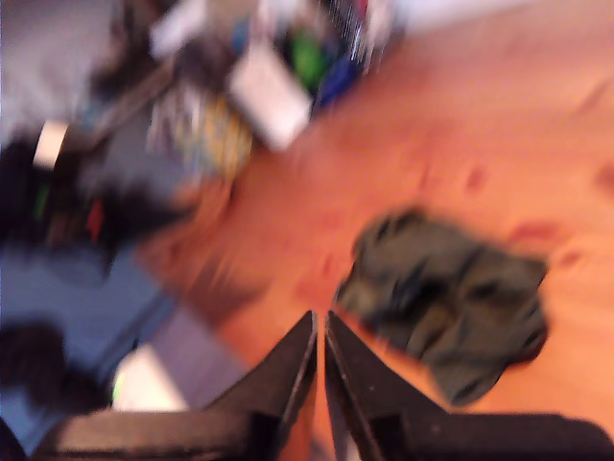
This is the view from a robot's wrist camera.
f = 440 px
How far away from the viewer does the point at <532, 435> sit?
5.4 cm.
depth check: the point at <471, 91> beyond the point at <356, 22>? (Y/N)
N.
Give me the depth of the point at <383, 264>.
43.4 cm.
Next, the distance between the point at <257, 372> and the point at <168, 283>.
67.0 cm.
